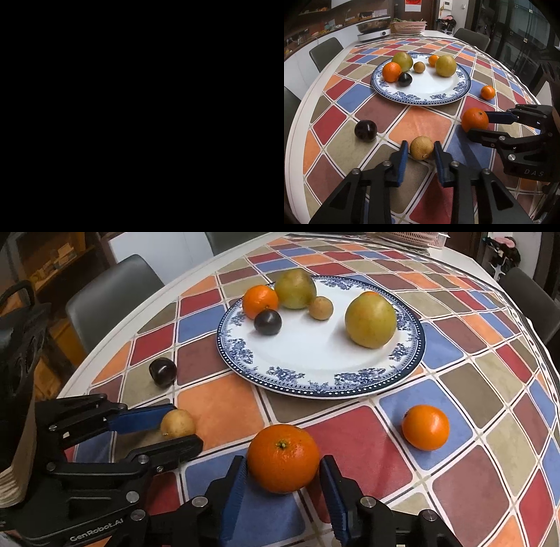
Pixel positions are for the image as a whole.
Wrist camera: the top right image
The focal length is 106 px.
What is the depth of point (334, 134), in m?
0.127
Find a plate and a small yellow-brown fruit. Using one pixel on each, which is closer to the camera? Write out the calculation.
Plate: at (422, 102), depth: about 15.8 cm
Small yellow-brown fruit: at (421, 150), depth: about 10.3 cm
Comparison: 10.3 < 15.8
Answer: small yellow-brown fruit
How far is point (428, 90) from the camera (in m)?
0.188
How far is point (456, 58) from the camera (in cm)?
31.7
